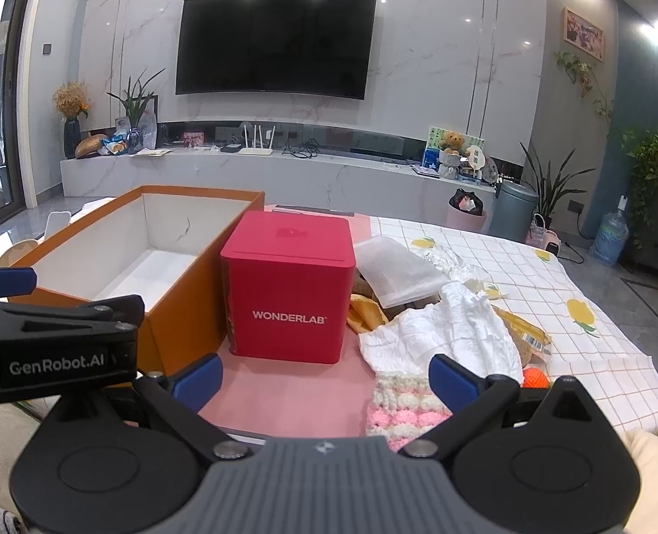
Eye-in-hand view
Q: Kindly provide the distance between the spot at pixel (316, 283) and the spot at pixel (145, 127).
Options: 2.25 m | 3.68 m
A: 2.25 m
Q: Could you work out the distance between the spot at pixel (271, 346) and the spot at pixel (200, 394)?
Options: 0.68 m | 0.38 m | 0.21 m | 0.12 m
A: 0.21 m
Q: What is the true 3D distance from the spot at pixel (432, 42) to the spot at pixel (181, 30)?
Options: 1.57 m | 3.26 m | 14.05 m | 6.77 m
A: 1.57 m
